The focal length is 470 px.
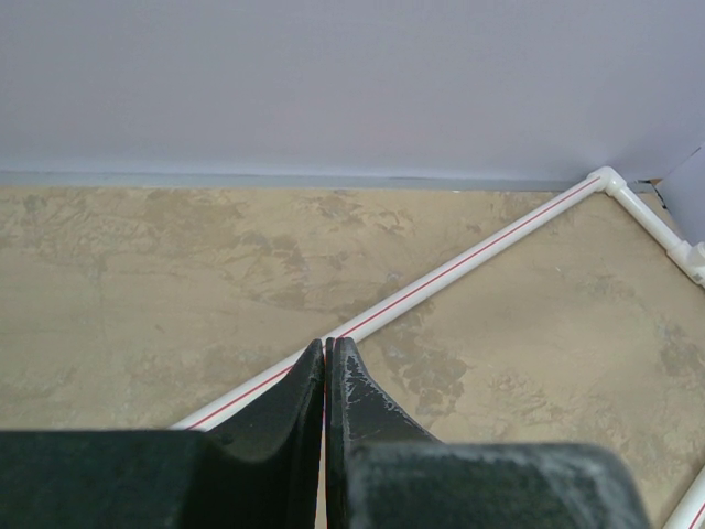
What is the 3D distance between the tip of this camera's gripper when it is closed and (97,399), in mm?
385

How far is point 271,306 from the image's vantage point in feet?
1.749

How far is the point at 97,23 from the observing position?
0.426 meters

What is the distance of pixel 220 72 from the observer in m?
0.495

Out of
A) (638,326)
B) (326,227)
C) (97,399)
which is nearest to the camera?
(97,399)

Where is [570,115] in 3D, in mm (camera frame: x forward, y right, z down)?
(663, 308, -211)

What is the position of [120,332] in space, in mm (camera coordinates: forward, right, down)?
(476, -233, 68)

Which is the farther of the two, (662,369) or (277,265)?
(662,369)

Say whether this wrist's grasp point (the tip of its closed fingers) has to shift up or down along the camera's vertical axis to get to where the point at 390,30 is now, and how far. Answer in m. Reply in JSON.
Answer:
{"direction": "up", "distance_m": 0.269}

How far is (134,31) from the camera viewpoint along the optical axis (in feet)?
1.441

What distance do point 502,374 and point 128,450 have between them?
0.578 metres

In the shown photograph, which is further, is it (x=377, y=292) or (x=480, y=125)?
(x=480, y=125)

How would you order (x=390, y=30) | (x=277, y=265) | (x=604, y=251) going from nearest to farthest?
1. (x=390, y=30)
2. (x=277, y=265)
3. (x=604, y=251)

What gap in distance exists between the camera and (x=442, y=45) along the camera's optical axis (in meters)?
0.518

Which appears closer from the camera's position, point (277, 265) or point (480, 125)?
point (277, 265)

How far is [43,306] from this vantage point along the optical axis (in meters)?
0.469

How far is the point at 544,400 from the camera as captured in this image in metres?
0.558

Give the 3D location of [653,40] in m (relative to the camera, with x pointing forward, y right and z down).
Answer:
(0.569, 0.368, -0.274)

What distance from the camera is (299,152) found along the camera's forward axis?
0.621 meters

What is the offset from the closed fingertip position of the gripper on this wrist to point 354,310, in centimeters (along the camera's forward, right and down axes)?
(40.9, 0.8, 2.7)

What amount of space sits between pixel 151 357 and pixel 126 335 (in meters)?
0.035

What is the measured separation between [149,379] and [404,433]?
444mm

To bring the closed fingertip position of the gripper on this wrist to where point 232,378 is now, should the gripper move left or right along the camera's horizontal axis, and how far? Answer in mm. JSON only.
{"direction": "left", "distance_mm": 116}

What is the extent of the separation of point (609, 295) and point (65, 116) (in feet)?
2.388

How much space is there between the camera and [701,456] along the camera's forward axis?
57.3 cm

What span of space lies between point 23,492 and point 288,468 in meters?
0.022

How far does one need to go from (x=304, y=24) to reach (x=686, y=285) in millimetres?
686
